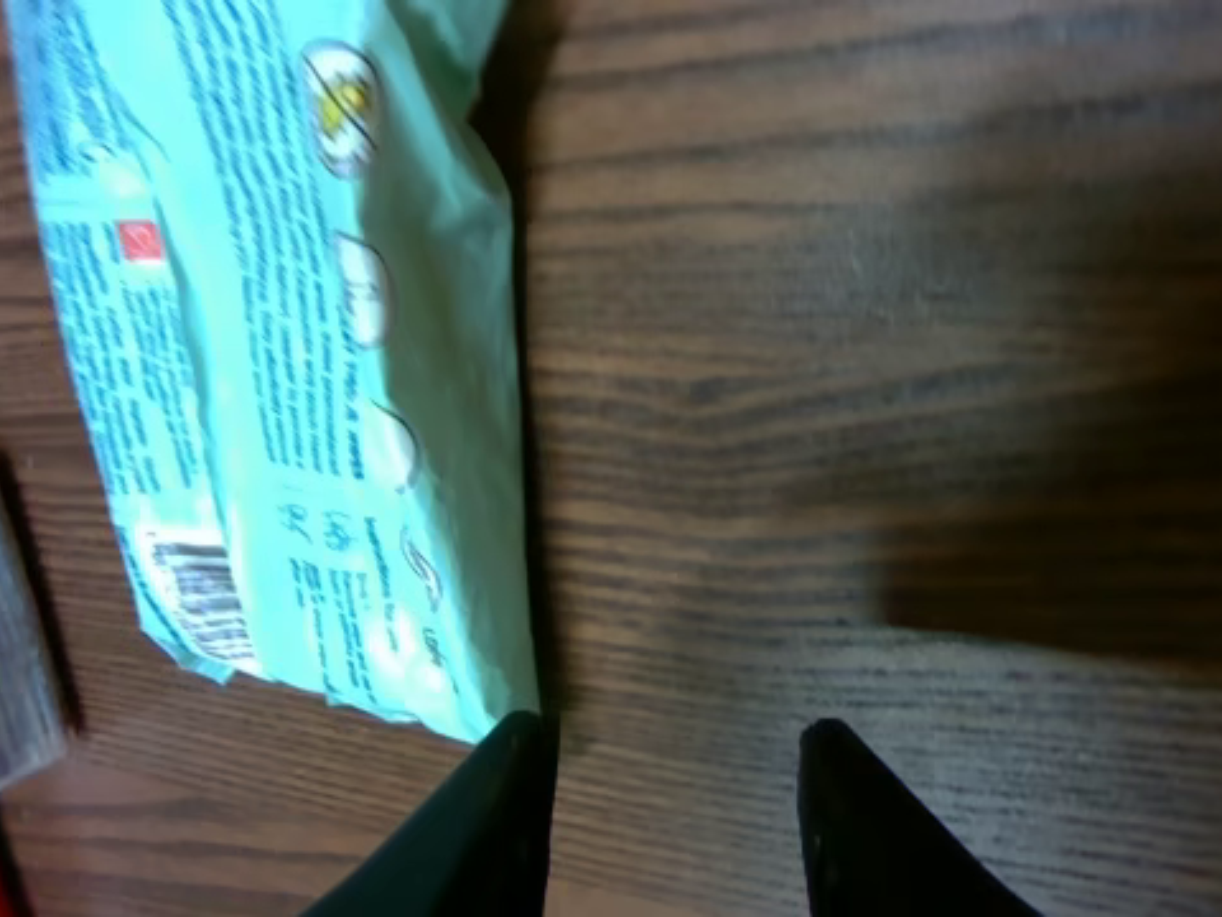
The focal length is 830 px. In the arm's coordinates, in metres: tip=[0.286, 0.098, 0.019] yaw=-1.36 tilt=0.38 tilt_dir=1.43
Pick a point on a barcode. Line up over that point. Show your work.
Barcode: at (194, 564)
Going straight down, the gripper lands at: (749, 645)
Error right in the picture ~ -0.084 m
Error up in the picture ~ 0.007 m
Picture right, in the arm's axes = (cos(yaw), sin(yaw)) = (cos(-1.36), sin(-1.36)) = (0.209, -0.978)
Picture up, in the arm's axes = (-sin(yaw), cos(yaw)) = (0.978, 0.209)
Move = error right * picture right + error up * picture up = -0.084 * (0.209, -0.978) + 0.007 * (0.978, 0.209) = (-0.011, 0.084) m
Goal = tip + move = (0.286, 0.098) + (-0.011, 0.084) = (0.275, 0.182) m
Distance to move = sqrt((-0.011)**2 + 0.084**2) = 0.085 m
Lined up already (within 0.02 m)? 0.085 >= 0.02, so no
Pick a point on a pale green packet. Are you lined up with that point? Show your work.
Pale green packet: at (273, 199)
Going straight down, the gripper lands at: (749, 645)
Error right in the picture ~ -0.053 m
Error up in the picture ~ 0.062 m
Picture right, in the arm's axes = (cos(yaw), sin(yaw)) = (cos(-1.36), sin(-1.36)) = (0.209, -0.978)
Picture up, in the arm's axes = (-sin(yaw), cos(yaw)) = (0.978, 0.209)
Move = error right * picture right + error up * picture up = -0.053 * (0.209, -0.978) + 0.062 * (0.978, 0.209) = (0.050, 0.065) m
Goal = tip + move = (0.286, 0.098) + (0.050, 0.065) = (0.336, 0.163) m
Distance to move = sqrt(0.050**2 + 0.065**2) = 0.082 m
Lined up (within 0.02 m)? 0.082 >= 0.02, so no
